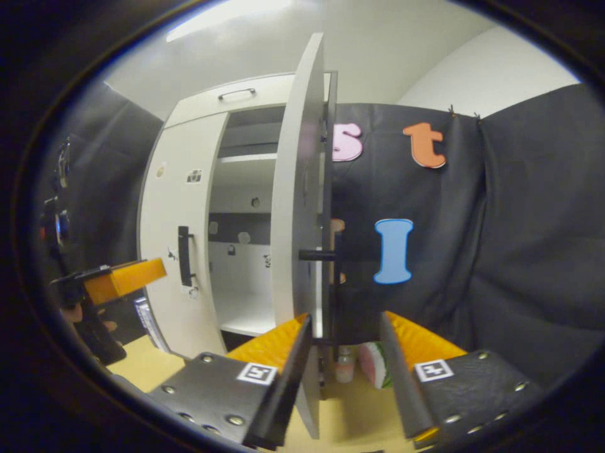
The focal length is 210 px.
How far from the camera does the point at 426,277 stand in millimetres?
672

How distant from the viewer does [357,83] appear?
141.1cm

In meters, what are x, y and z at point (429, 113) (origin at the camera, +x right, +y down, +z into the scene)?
(0.579, -0.646, 0.695)

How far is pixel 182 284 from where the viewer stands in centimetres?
38.4

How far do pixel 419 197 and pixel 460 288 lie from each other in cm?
47.7

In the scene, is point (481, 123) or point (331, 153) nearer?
point (331, 153)

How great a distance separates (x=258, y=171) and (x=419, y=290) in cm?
75.9

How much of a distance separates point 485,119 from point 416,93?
104.9cm

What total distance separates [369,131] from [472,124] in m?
0.53

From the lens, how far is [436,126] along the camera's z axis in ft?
2.21

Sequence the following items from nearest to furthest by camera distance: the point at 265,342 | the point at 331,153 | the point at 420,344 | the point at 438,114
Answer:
the point at 420,344, the point at 265,342, the point at 331,153, the point at 438,114

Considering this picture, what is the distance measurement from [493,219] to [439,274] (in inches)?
13.24

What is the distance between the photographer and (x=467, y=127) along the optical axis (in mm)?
589

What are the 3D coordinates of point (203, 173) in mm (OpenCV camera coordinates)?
(-235, -136, 418)

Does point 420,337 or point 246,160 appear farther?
point 246,160

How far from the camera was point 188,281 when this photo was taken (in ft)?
1.26

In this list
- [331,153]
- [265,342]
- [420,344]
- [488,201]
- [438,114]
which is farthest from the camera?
[438,114]

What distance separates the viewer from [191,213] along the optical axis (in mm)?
416

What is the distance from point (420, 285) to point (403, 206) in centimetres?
37.7

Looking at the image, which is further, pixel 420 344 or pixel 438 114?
pixel 438 114

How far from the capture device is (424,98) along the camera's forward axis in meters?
1.08

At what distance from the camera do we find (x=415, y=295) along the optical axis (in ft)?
2.25

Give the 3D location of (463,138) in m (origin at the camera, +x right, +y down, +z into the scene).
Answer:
(0.680, -0.461, 0.599)
